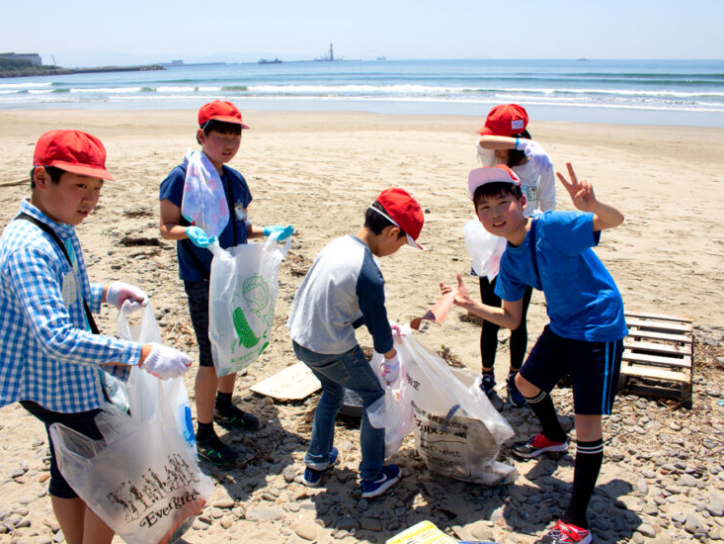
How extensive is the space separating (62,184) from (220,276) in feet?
3.38

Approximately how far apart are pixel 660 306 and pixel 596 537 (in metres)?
2.99

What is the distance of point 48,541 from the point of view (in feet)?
8.05

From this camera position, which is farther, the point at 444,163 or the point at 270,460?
the point at 444,163

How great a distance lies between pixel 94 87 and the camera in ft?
143

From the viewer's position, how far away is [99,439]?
6.55ft

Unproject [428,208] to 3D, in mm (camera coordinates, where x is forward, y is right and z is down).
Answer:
(7636, 923, -890)

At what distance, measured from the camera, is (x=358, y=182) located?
9031mm

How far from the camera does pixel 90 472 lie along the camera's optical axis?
1.96m

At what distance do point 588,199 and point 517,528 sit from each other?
60.8 inches

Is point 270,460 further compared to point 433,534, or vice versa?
point 270,460

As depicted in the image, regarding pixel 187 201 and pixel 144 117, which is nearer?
pixel 187 201

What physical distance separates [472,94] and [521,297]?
2821cm

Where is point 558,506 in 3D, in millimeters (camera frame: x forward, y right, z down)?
(2696, 966, 1154)

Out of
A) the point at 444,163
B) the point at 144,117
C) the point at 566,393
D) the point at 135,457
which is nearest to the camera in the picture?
the point at 135,457

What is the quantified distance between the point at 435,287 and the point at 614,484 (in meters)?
2.64

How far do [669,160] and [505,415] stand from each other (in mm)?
9811

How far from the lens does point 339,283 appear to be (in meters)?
2.43

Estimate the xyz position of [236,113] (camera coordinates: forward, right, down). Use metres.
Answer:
(2.96, -0.68, -0.86)

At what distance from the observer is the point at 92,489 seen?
197 centimetres

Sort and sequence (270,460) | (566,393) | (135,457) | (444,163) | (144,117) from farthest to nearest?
(144,117) → (444,163) → (566,393) → (270,460) → (135,457)

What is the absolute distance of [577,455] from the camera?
99.0 inches

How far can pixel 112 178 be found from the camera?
1957mm
